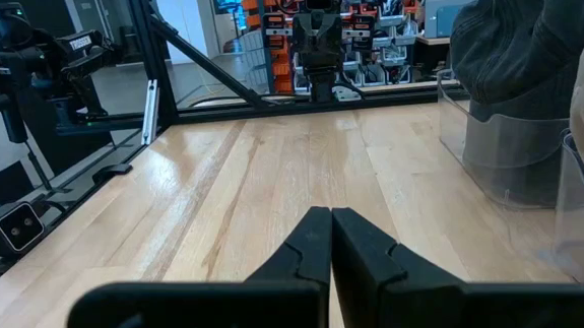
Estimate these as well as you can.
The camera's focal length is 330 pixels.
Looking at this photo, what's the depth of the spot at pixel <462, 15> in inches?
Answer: 17.1 inches
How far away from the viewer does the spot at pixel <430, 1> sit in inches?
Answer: 95.1 inches
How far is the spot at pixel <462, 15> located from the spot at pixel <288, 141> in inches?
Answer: 13.2 inches
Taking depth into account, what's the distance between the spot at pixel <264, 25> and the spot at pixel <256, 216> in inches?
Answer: 108.7 inches
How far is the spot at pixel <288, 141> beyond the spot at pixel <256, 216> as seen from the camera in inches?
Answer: 8.2 inches
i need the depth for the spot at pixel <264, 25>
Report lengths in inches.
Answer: 112.2 inches
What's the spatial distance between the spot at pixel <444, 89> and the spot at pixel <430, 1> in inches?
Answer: 90.5 inches
